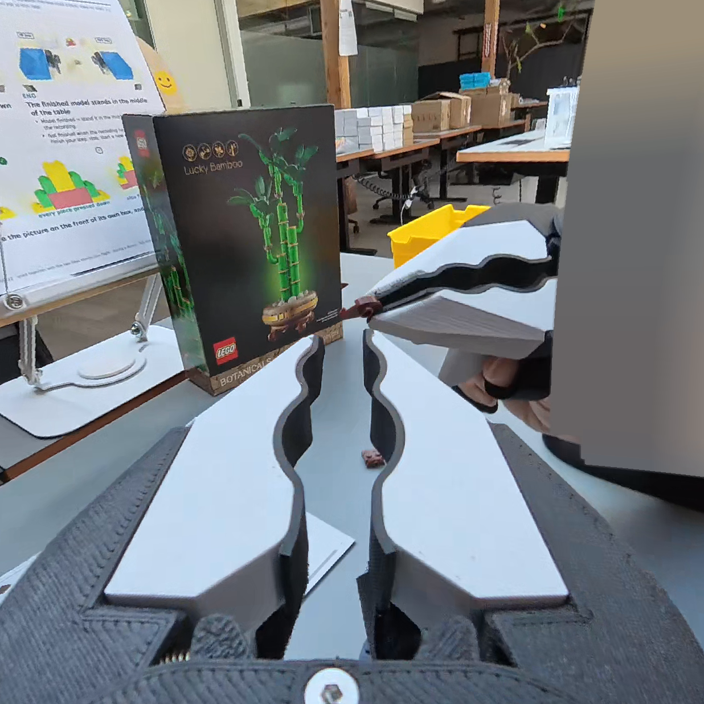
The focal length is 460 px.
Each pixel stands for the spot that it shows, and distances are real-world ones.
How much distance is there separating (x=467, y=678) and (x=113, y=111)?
0.56 m

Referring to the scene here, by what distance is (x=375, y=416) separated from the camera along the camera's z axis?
0.10 meters

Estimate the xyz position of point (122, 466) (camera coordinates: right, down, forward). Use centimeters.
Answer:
(-20.1, 10.2, 39.3)

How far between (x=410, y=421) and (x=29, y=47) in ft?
1.70

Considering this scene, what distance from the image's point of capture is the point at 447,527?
0.238 feet

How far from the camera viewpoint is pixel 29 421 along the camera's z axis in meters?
0.46

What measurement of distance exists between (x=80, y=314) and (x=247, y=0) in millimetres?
4266

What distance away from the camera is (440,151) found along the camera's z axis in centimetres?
473.8

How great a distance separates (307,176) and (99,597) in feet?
1.53

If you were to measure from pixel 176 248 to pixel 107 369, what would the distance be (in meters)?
0.20

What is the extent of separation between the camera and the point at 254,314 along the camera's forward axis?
1.594 ft

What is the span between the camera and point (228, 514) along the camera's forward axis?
0.07m

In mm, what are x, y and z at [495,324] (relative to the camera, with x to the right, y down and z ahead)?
(51, -9, 165)

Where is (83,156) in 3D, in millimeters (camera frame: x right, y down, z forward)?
(-253, -181, 441)

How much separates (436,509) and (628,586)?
0.03 meters

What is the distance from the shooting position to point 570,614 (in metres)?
0.06

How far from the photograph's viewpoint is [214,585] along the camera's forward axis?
0.06 m

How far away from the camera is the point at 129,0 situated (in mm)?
4162
